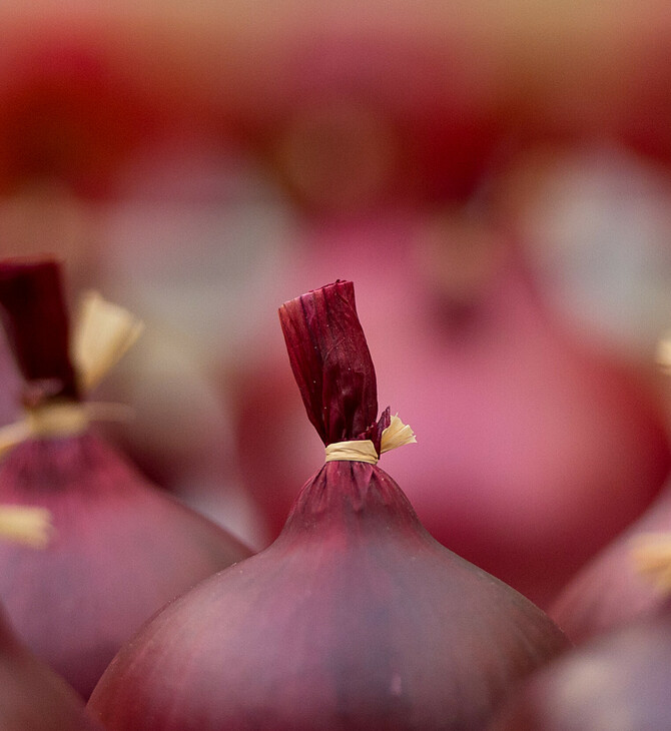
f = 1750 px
Which is the far one, the yellow straw string located at 368,447 or pixel 93,311?
pixel 93,311
Please tell me the depth of pixel 593,607 as seen from the camera.
31.4 cm
Could you check if pixel 201,560 is closer to the camera than 70 cm? True or false?
true
Report the depth value at pixel 99,575.
31.2 cm
The yellow straw string located at 368,447 is how far from pixel 593,607?
5.8 cm
Pixel 99,575 to pixel 201,560, how far?
2.2 cm
